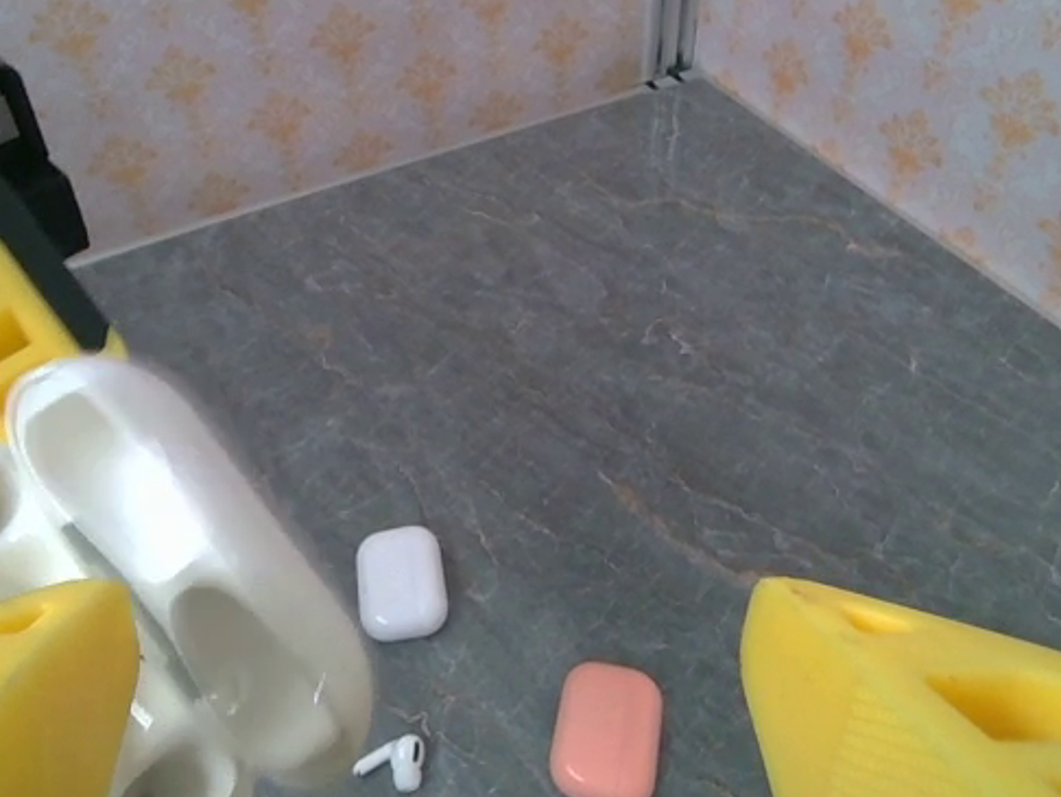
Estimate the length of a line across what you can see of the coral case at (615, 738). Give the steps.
Real span: about 4.4 cm
Endpoints: (555, 730), (659, 745)
Apparent span = sqrt((659 - 555)^2 + (745 - 730)^2) = 105 px
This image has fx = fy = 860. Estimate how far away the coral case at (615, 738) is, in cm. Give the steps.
Depth = focal length * real span / apparent span = 860 * 4.4 / 105 = 36.0 cm
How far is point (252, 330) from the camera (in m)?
0.614
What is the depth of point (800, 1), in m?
0.703
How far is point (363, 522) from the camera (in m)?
0.482
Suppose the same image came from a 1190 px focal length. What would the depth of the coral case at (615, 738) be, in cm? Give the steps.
Depth = focal length * real span / apparent span = 1190 * 4.4 / 105 = 49.9 cm
